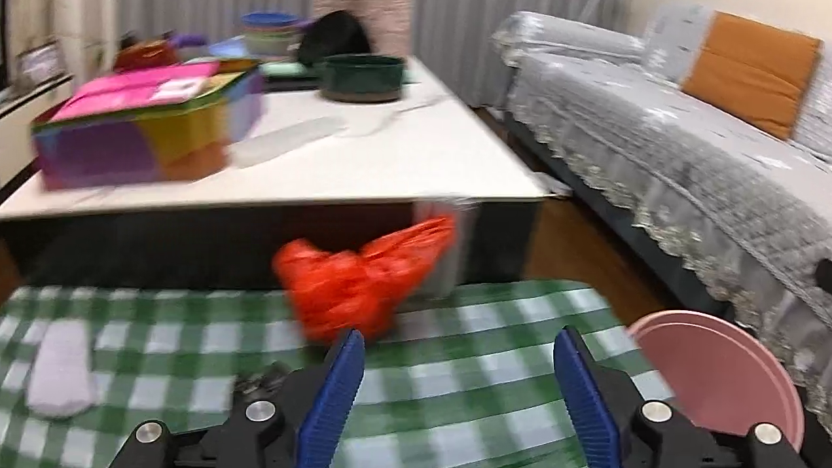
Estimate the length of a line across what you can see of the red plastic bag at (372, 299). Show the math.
Physical span: about 7.0 cm
Opposite edges: (364, 246), (378, 334)
Apparent span = sqrt((378 - 364)^2 + (334 - 246)^2) = 89 px
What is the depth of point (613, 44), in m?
1.67
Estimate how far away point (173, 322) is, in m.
0.29
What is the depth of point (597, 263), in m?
1.02
